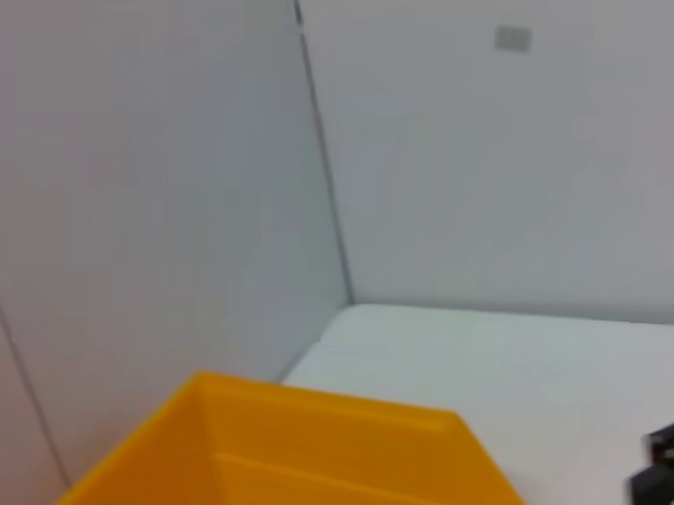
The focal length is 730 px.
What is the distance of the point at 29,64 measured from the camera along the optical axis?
439 millimetres

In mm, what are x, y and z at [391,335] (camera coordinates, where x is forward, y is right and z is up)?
(742, 55, -84)

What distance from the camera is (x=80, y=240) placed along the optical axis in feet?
1.561

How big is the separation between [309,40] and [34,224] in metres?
0.366

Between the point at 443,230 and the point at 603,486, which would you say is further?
the point at 443,230

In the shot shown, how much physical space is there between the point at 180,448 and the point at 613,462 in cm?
30.3

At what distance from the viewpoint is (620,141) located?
650 millimetres

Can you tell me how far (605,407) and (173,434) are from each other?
33.8cm

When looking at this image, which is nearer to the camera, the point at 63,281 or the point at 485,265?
the point at 63,281

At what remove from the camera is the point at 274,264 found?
0.685 m

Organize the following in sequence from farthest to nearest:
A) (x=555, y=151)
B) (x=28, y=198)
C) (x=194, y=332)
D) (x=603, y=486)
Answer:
(x=555, y=151) → (x=194, y=332) → (x=603, y=486) → (x=28, y=198)

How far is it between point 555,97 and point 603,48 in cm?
5.4

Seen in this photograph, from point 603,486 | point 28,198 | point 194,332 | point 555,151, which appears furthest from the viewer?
point 555,151

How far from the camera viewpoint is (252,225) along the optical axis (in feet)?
2.133

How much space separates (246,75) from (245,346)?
0.781 ft

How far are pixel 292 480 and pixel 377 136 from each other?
37.1 centimetres

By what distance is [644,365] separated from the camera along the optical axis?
0.630 meters

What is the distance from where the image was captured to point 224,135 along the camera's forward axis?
61.1 cm

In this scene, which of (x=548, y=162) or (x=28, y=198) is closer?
(x=28, y=198)

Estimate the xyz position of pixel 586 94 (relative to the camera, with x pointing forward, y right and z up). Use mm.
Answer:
(644, 214, 136)

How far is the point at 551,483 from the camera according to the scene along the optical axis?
0.522 metres

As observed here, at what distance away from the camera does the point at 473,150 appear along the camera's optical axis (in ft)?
2.296

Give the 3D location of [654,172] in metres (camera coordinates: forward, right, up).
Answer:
(0.650, 0.274, 0.069)
